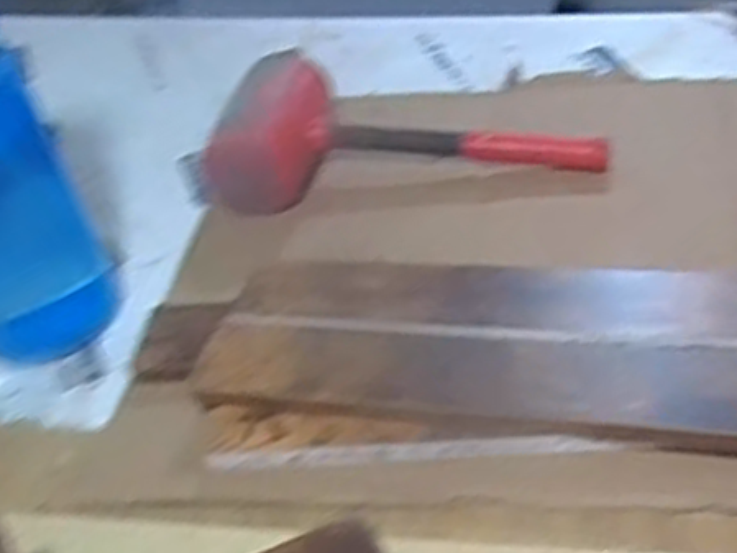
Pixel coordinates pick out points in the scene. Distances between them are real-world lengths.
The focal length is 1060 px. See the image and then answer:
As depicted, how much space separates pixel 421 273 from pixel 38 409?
0.270 meters

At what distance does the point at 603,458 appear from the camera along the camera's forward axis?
59.2cm

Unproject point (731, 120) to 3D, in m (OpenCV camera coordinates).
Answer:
(0.294, -0.126, 0.835)

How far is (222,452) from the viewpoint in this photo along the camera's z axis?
657mm

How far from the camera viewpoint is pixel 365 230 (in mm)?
774

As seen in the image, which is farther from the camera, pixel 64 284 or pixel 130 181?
pixel 130 181

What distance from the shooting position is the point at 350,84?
0.991 metres

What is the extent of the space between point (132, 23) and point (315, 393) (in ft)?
2.088

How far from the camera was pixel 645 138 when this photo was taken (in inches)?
32.62

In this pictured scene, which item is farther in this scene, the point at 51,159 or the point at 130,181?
the point at 130,181

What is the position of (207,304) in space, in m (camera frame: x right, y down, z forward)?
(-0.110, 0.019, 0.755)

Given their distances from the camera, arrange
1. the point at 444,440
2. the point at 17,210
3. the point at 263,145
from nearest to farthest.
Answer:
the point at 444,440 → the point at 17,210 → the point at 263,145

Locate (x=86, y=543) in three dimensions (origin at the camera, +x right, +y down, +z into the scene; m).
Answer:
(-0.159, 0.152, 0.634)

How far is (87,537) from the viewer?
0.638 metres

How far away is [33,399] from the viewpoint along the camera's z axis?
0.750 m

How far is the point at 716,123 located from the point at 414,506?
42.3 centimetres

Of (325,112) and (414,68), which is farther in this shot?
(414,68)

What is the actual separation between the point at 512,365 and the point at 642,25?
1.594 ft

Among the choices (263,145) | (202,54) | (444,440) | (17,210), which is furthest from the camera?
(202,54)

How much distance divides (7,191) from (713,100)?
53.8 centimetres

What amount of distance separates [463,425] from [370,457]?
0.058 metres

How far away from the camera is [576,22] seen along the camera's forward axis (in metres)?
0.999

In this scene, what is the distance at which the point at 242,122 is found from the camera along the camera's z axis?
805 mm
